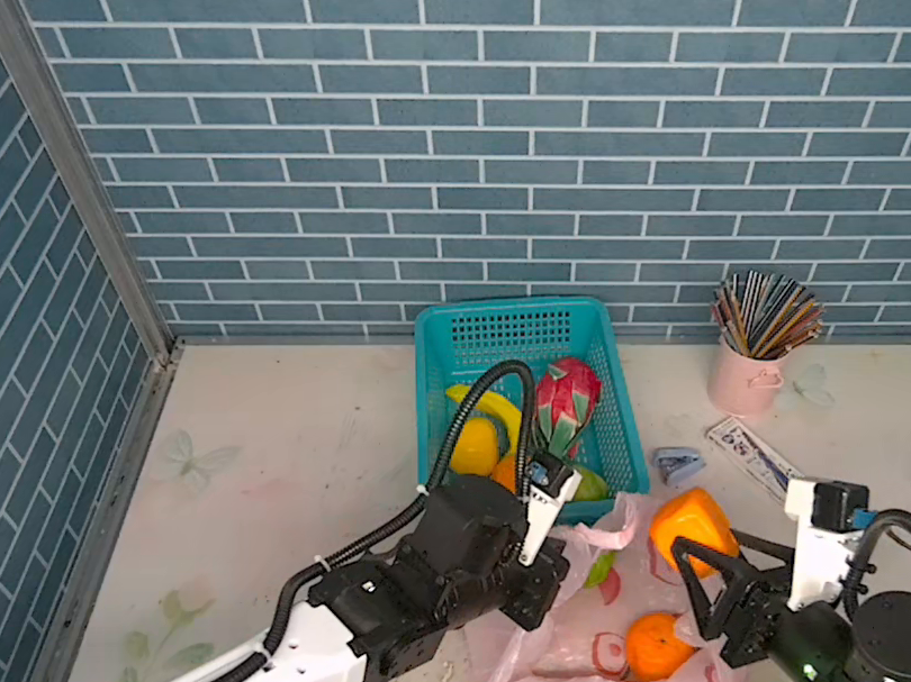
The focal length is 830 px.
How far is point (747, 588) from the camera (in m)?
0.575
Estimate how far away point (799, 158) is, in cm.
103.9
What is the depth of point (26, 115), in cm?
94.8
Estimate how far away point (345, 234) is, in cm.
112.7
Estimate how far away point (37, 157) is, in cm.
96.8
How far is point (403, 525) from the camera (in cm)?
61.4
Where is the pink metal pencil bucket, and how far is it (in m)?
(742, 384), 1.091 m
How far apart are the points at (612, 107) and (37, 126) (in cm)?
67.1
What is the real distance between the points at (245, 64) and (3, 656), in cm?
70.9
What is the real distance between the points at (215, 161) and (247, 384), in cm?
31.7
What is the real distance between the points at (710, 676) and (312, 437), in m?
0.611
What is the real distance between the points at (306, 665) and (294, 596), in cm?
5.6
